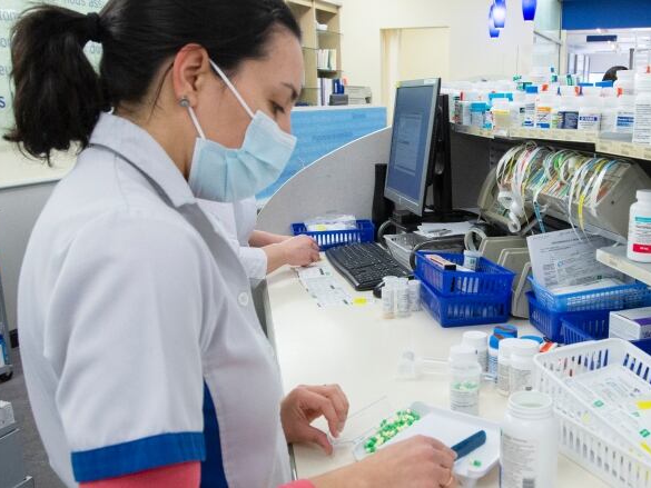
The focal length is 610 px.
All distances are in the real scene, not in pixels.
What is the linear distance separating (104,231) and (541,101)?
137 centimetres

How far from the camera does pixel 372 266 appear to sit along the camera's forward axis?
223 centimetres

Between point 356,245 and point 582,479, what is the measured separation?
162 centimetres

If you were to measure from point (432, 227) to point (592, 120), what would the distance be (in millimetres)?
993

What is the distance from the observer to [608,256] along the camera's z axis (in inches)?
53.5

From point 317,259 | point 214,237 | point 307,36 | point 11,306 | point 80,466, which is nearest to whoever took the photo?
point 80,466

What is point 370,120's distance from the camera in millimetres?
4927

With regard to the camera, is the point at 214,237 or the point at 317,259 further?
the point at 317,259

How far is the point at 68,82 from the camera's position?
90 cm

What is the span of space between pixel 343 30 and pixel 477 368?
795 cm

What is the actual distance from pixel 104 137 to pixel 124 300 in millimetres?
298

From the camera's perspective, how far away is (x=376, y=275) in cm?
213

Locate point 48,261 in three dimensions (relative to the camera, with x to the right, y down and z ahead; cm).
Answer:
(-31, 2, 70)

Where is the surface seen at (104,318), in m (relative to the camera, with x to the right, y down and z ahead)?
(-0.23, 0.08, 0.63)

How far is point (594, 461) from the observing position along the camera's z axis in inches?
40.0

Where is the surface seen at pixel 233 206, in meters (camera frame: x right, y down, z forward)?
(-0.31, -0.13, 2.08)

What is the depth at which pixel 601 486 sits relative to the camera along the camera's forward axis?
3.25 feet

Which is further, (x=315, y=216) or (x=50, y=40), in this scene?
(x=315, y=216)

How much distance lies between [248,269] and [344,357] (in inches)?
25.3

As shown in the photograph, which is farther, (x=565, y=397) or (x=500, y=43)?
(x=500, y=43)

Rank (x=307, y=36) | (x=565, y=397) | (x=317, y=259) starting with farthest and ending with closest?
(x=307, y=36) > (x=317, y=259) > (x=565, y=397)

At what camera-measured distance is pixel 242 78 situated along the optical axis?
3.01 ft

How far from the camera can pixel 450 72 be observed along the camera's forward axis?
27.1 ft
